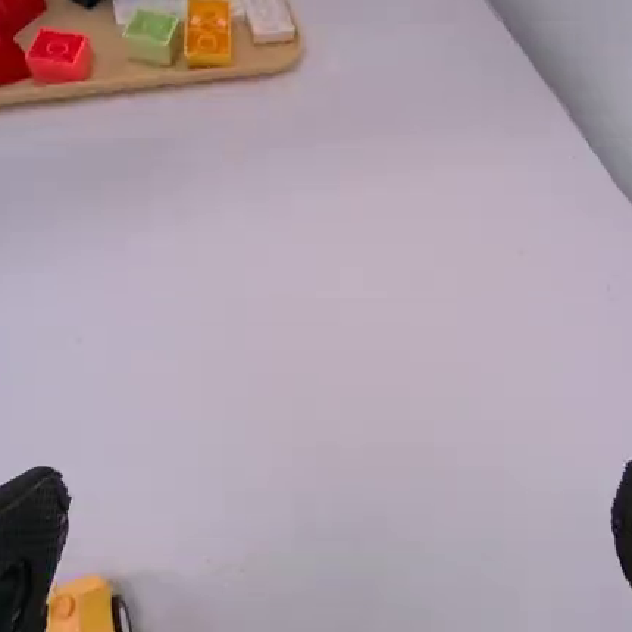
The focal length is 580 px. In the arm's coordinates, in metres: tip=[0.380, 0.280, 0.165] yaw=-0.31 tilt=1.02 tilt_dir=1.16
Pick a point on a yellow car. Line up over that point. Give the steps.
Yellow car: at (85, 603)
Going straight down, the gripper lands at: (280, 592)
Offset right in the picture ≈ -0.079 m
Offset up in the picture ≈ -0.006 m
Picture right, in the arm's axes = (cos(yaw), sin(yaw)) = (cos(-0.31), sin(-0.31)) = (0.952, -0.305)
Picture up, in the arm's axes = (-sin(yaw), cos(yaw)) = (0.305, 0.952)
Move = offset right × picture right + offset up × picture up = -0.079 × (0.952, -0.305) + (-0.006) × (0.305, 0.952) = (-0.077, 0.018) m
New position = tip + move = (0.380, 0.280) + (-0.077, 0.018) = (0.303, 0.298) m
Distance to move = √((-0.077)² + 0.018²) = 0.079 m
Lined up already (within 0.02 m)? 0.079 ≥ 0.02, so no
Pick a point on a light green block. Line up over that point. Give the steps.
Light green block: at (152, 33)
Going straight down, the gripper lands at: (280, 592)
Offset right in the picture ≈ -0.110 m
Offset up in the picture ≈ 0.346 m
Picture right, in the arm's axes = (cos(yaw), sin(yaw)) = (cos(-0.31), sin(-0.31)) = (0.952, -0.305)
Picture up, in the arm's axes = (-sin(yaw), cos(yaw)) = (0.305, 0.952)
Move = offset right × picture right + offset up × picture up = -0.110 × (0.952, -0.305) + 0.346 × (0.305, 0.952) = (0.001, 0.363) m
New position = tip + move = (0.380, 0.280) + (0.001, 0.363) = (0.381, 0.643) m
Distance to move = √(0.001² + 0.363²) = 0.363 m
Lined up already (within 0.02 m)? 0.363 ≥ 0.02, so no
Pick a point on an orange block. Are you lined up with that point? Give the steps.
Orange block: at (207, 44)
Going straight down, the gripper lands at: (280, 592)
Offset right in the picture ≈ -0.070 m
Offset up in the picture ≈ 0.344 m
Picture right, in the arm's axes = (cos(yaw), sin(yaw)) = (cos(-0.31), sin(-0.31)) = (0.952, -0.305)
Picture up, in the arm's axes = (-sin(yaw), cos(yaw)) = (0.305, 0.952)
Move = offset right × picture right + offset up × picture up = -0.070 × (0.952, -0.305) + 0.344 × (0.305, 0.952) = (0.038, 0.349) m
New position = tip + move = (0.380, 0.280) + (0.038, 0.349) = (0.418, 0.629) m
Distance to move = √(0.038² + 0.349²) = 0.351 m
Lined up (within 0.02 m)? 0.351 ≥ 0.02, so no
